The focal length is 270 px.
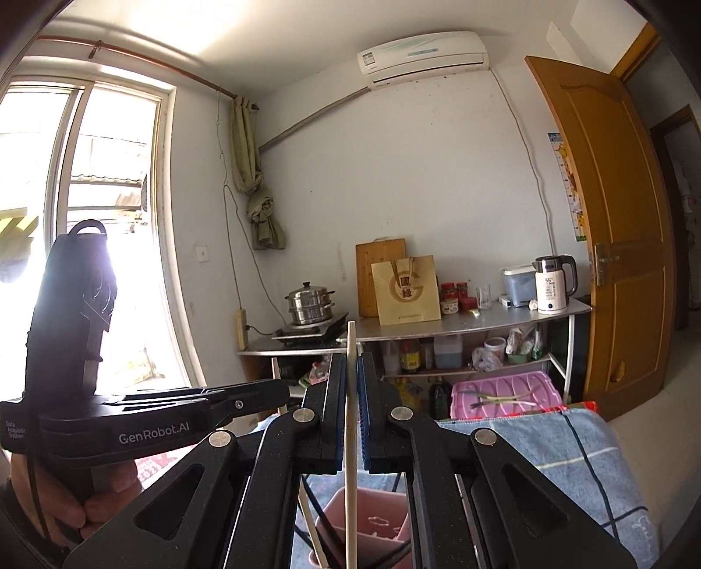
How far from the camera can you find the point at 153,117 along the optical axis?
1065 millimetres

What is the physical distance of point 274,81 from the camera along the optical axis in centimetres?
151.8

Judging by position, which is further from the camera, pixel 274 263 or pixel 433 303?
pixel 274 263

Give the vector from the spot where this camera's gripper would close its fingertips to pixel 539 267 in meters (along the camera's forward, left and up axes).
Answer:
(0.806, -0.813, 0.150)

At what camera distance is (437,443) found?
6.2cm

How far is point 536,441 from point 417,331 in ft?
2.750

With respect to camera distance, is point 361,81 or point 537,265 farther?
point 361,81

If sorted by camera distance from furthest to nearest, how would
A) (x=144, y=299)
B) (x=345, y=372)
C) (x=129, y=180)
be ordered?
(x=144, y=299)
(x=129, y=180)
(x=345, y=372)

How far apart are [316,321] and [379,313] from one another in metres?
0.340

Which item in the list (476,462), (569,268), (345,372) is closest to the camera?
(476,462)

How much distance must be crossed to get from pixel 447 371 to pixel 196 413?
1.479m

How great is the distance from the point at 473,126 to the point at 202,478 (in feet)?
5.841

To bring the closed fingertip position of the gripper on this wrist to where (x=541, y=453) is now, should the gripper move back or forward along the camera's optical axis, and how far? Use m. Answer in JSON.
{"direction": "forward", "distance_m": 0.177}

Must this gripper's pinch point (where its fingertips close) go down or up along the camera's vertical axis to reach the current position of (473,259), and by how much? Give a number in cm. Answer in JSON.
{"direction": "up", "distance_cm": 22.9}

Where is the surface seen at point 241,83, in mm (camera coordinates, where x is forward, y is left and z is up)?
(1423, 797, 1561)

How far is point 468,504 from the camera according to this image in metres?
0.051

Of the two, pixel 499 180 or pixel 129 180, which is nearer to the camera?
pixel 499 180

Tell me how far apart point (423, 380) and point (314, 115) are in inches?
74.48

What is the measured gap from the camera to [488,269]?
137.3 centimetres

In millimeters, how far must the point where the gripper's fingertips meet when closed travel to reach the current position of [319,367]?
1303

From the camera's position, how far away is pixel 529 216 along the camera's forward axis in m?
1.242

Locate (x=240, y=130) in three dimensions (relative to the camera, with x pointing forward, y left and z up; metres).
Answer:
(1.475, 0.730, 1.104)

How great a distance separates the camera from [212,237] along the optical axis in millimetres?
1377

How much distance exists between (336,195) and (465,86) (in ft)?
3.786

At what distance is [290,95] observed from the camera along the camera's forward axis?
1617 millimetres

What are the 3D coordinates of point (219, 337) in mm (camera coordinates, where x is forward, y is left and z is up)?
(1355, 713, -242)

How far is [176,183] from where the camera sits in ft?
3.772
